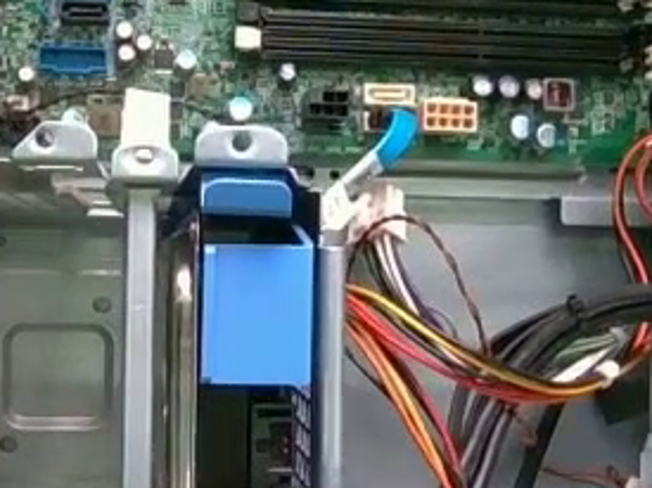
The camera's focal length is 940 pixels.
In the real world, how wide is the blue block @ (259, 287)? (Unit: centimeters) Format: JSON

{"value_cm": 2.1}

